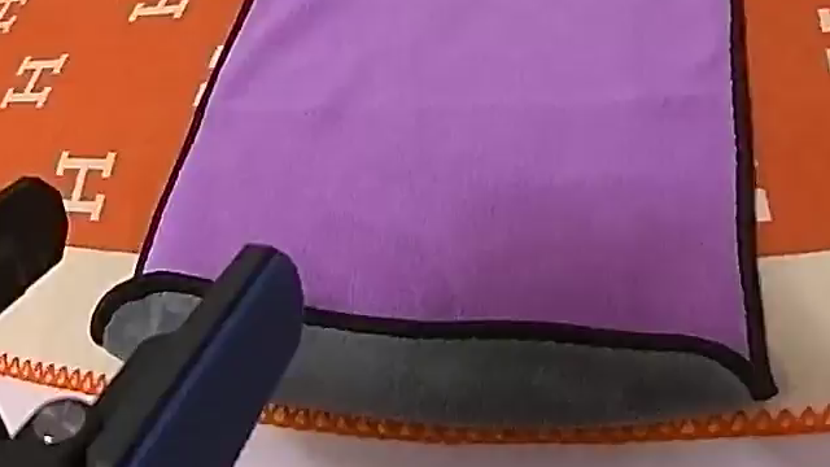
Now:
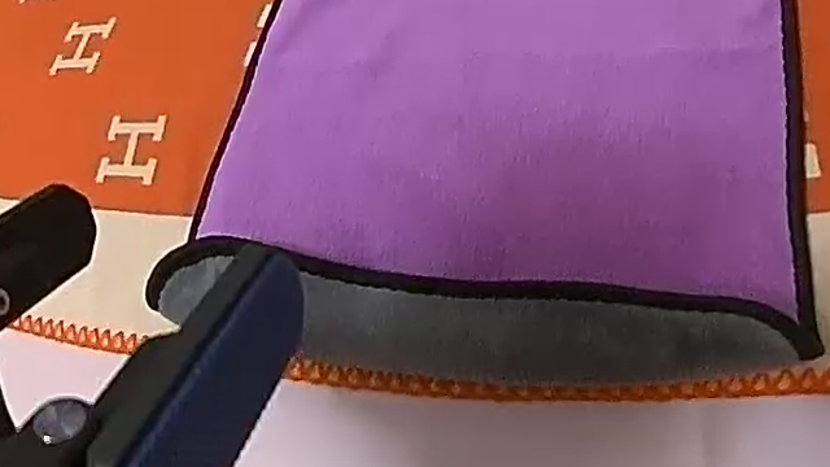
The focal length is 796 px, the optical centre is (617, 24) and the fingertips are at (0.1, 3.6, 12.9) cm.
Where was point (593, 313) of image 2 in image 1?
[544, 354]
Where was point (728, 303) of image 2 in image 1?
[682, 342]
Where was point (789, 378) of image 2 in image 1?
[742, 419]
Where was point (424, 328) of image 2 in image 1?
[372, 370]
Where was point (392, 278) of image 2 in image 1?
[340, 318]
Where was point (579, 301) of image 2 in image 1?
[530, 341]
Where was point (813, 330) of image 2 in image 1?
[766, 371]
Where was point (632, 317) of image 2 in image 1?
[584, 358]
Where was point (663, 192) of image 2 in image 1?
[614, 236]
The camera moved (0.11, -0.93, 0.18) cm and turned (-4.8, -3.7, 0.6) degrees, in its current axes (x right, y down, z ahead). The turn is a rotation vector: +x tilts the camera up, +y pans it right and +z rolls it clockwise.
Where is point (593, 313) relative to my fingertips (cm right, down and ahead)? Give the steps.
Same point in image 1: (544, 354)
Lens distortion: too large to triangulate
Depth ≈ 28.8 cm
Right of the camera ≈ -0.9 cm
Down from the camera ≈ 11.0 cm
From the fingertips = (right, down, depth) - fingertips = (-0.9, 11.0, 28.8) - (0.1, 3.6, 12.9) = (-1.0, 7.4, 15.9) cm
Is that point where the fingertips would close? no
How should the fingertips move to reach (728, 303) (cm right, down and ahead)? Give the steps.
Same point in image 1: (682, 342)
Lens distortion: too large to triangulate
Depth ≈ 28.2 cm
Right of the camera ≈ 4.2 cm
Down from the camera ≈ 10.4 cm
From the fingertips = (right, down, depth) - fingertips = (4.2, 10.4, 28.2) - (0.1, 3.6, 12.9) = (4.1, 6.8, 15.3) cm
Is that point where the fingertips would close? no
